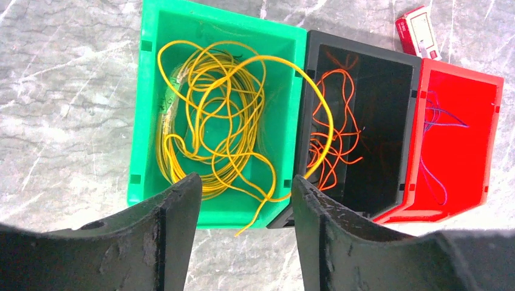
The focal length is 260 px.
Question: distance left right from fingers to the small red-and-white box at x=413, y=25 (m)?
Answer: 0.195 m to the right

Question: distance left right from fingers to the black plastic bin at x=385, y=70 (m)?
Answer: 0.132 m to the right

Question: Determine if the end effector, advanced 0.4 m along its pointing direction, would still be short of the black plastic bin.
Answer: no

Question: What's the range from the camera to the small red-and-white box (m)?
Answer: 0.315 m

